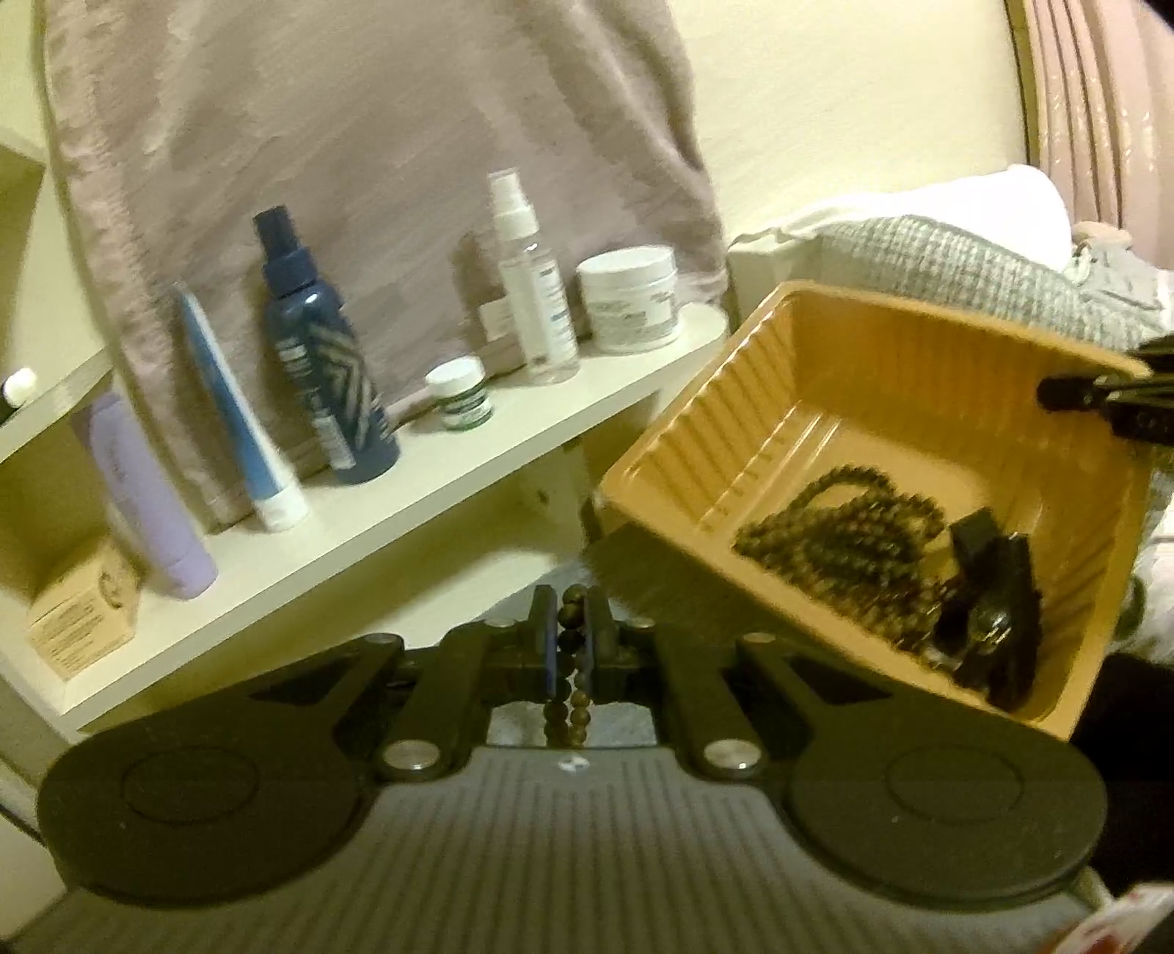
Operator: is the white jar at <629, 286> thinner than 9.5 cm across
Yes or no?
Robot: yes
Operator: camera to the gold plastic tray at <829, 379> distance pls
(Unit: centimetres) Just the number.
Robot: 34.3
